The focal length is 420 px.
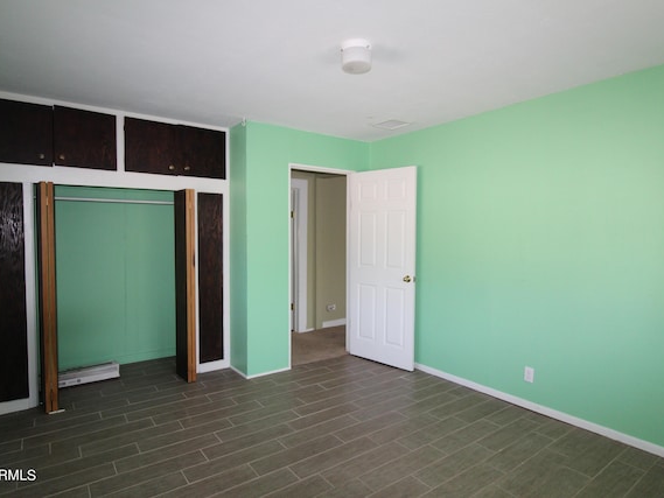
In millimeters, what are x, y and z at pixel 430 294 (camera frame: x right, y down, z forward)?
(1003, 466, 4294)

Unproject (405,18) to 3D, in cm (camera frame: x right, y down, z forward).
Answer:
(37, -115, 208)

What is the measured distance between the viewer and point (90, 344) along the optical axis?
4192 millimetres

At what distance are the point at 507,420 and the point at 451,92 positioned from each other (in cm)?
257

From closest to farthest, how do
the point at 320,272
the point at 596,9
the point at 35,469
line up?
the point at 596,9 → the point at 35,469 → the point at 320,272

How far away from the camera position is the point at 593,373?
3.08 m

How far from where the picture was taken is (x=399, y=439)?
2953 millimetres

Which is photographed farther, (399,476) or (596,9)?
(399,476)

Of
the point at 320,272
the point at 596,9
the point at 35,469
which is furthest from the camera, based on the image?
the point at 320,272

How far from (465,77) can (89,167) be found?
3104 mm

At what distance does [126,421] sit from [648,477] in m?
3.51

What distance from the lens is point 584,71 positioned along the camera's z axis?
9.17 feet

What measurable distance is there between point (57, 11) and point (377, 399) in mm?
3427

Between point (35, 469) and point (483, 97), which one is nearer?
point (35, 469)

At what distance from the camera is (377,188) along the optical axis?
4563 mm

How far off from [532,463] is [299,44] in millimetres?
2935

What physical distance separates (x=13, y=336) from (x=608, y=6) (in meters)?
4.43

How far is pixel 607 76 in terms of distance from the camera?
289 cm

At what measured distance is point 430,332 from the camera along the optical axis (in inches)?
170

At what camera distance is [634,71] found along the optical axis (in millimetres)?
2799

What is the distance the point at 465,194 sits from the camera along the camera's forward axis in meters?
3.94

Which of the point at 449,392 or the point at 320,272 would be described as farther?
the point at 320,272

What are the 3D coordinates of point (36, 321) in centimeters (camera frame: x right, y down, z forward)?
(-243, 59, 339)
